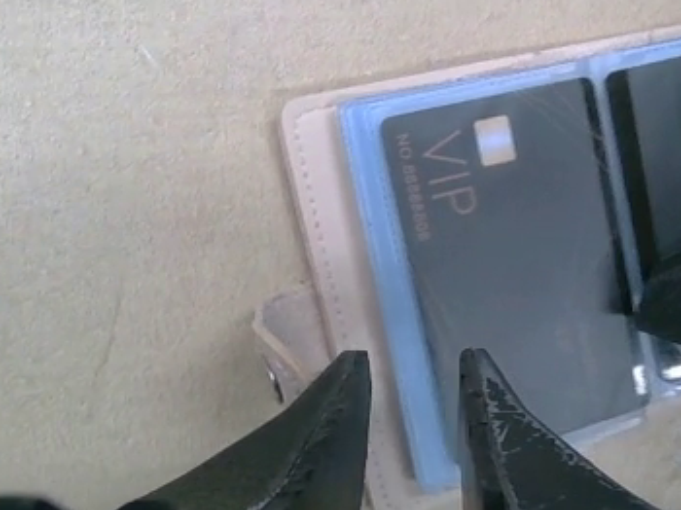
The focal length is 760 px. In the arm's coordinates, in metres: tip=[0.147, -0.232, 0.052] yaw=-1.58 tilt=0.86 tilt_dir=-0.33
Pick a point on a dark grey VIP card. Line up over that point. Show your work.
Dark grey VIP card: at (499, 176)
Going straight down, the gripper lands at: (368, 340)
Offset right in the image ~ 0.030 m
Offset up in the image ~ 0.039 m
Image right, in the arm's axes = (cos(yaw), sin(yaw)) = (cos(-1.58), sin(-1.58)) = (-0.009, -1.000)
Image up, in the arm's axes = (-sin(yaw), cos(yaw)) = (1.000, -0.009)
Move = offset right * image right + offset up * image up = 0.030 * (-0.009, -1.000) + 0.039 * (1.000, -0.009) = (0.039, -0.030) m
Goal = tip + move = (0.147, -0.232) + (0.039, -0.030) = (0.186, -0.262) m
Length of the move = sqrt(0.039**2 + (-0.030)**2) = 0.049 m
Lined up already (within 0.02 m)? 0.049 >= 0.02, so no
